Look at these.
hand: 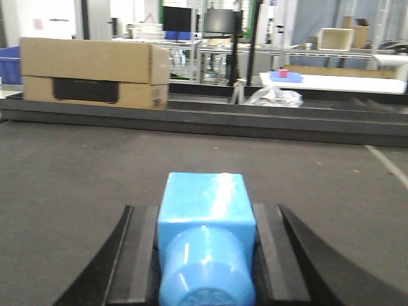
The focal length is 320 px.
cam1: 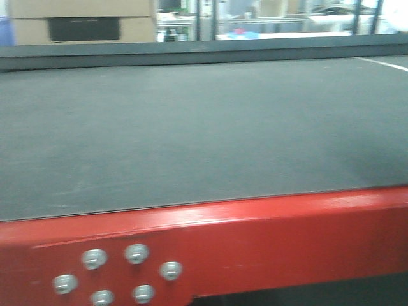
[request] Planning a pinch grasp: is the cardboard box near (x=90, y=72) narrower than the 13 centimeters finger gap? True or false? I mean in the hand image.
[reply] False
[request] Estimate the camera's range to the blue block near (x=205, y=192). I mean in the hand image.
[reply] About 11.2 centimeters.
